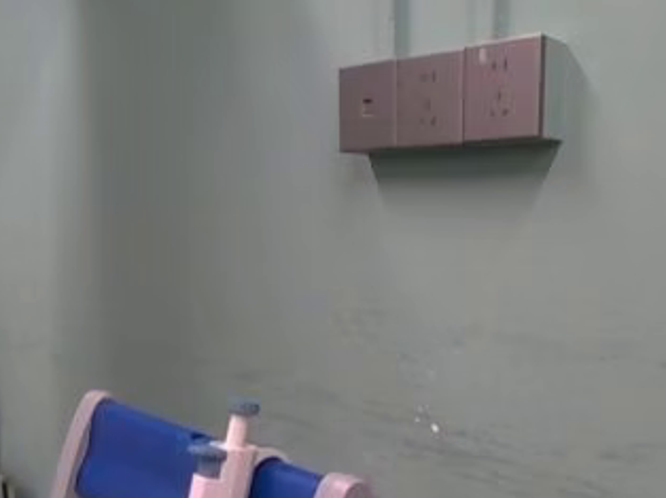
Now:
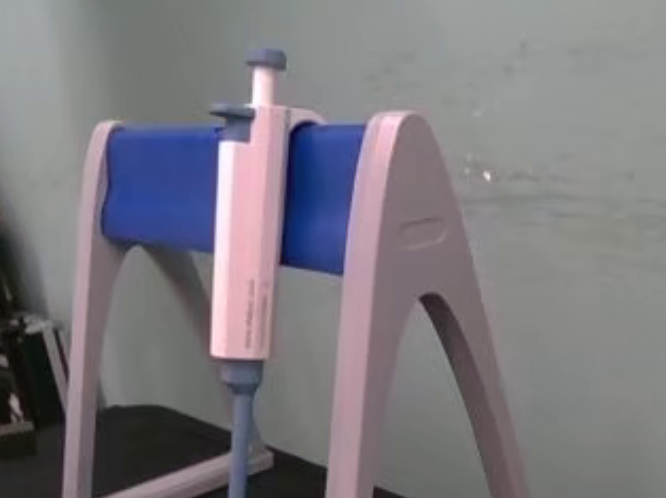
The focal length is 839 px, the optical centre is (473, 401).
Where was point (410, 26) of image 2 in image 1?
[379, 288]
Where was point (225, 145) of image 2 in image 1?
[198, 479]
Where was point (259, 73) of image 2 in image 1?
[235, 419]
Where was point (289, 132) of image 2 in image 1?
[254, 469]
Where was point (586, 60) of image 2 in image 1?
[528, 350]
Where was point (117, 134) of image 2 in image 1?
[104, 406]
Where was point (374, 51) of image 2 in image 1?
[345, 302]
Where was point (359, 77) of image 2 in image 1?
[329, 320]
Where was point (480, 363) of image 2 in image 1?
out of view
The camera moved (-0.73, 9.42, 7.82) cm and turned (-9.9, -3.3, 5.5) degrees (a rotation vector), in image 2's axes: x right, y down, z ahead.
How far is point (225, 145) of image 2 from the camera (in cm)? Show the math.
Match in image 1: (198, 479)
Lens distortion: small
Without the rotation = (198, 479) rotated by (9.9, 3.3, -5.5) degrees = (253, 357)
Shift in y = 357 − 145 = 212 px
Pixels from centre = 357 − 401 = -44 px
Depth = (focal length × move down − pixels from centre × move ahead) / shift = (839 × 9.42 − (-44) × 7.82) / 212 = (7903.38 − (-344.08)) / 212 = 8247.46 / 212 = 38.9 cm
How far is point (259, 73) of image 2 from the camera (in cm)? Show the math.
Match in image 1: (235, 419)
Lens distortion: small
Without the rotation = (235, 419) rotated by (9.9, 3.3, -5.5) degrees = (280, 294)
Shift in y = 294 − 73 = 221 px
Pixels from centre = 294 − 401 = -107 px
Depth = (focal length × move down − pixels from centre × move ahead) / shift = (839 × 9.42 − (-107) × 7.82) / 221 = (7903.38 − (-836.74)) / 221 = 8740.12 / 221 = 39.5 cm
